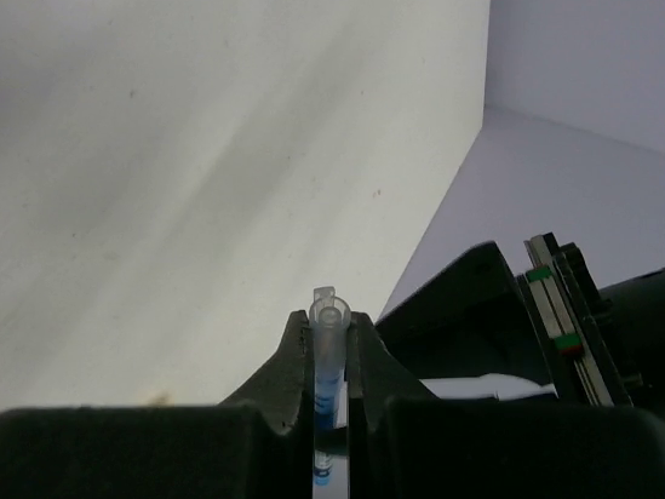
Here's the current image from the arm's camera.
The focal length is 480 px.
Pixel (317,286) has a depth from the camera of 18.0in.
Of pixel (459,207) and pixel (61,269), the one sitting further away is pixel (459,207).
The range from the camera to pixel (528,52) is 26.7in.
